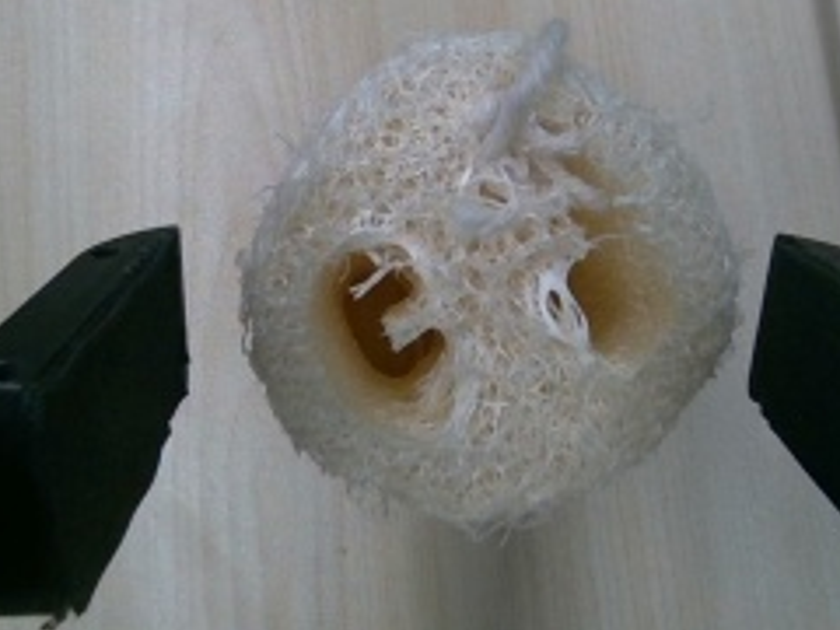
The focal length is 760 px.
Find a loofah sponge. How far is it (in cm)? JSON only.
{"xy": [491, 260], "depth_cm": 9.3}
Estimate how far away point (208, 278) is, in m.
0.174
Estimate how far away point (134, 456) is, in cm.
8.2
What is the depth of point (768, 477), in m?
0.163
